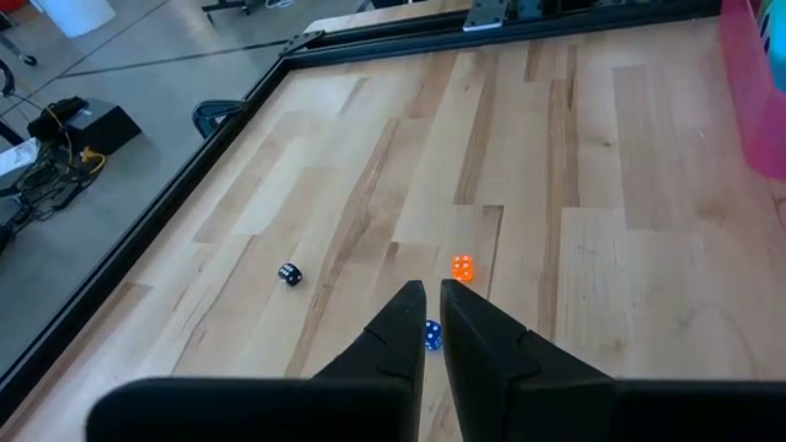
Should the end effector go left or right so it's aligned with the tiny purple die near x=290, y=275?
left
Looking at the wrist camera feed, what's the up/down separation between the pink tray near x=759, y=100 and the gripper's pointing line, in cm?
up 4.3
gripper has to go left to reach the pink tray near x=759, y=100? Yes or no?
No.
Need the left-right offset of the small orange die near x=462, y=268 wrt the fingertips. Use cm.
right 3.8
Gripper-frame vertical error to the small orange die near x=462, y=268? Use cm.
down 7.4
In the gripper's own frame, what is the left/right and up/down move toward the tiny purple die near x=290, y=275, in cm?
left 9.7 / down 9.3
